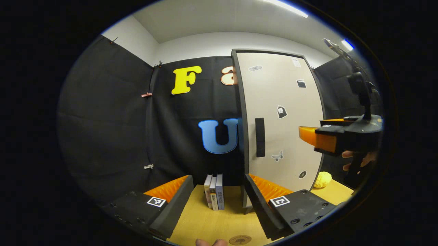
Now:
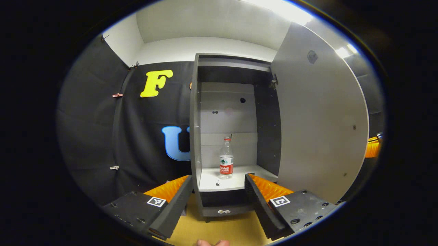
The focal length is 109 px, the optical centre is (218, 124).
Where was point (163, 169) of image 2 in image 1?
[201, 164]
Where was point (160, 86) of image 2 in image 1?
[191, 83]
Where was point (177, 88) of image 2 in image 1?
[209, 83]
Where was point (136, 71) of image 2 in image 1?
[161, 70]
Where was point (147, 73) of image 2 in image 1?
[175, 71]
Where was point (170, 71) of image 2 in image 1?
[198, 67]
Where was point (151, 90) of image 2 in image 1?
[182, 87]
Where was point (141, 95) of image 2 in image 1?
[173, 92]
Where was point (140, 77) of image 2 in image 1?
[167, 75]
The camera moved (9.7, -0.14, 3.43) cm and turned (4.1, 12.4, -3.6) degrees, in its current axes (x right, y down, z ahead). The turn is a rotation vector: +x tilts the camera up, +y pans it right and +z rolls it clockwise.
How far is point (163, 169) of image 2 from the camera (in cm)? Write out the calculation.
In image 1: (201, 164)
Lens distortion: too large to triangulate
Depth: about 70.3 cm
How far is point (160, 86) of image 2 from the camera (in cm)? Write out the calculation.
In image 1: (191, 83)
Lens distortion: too large to triangulate
Depth: about 78.8 cm
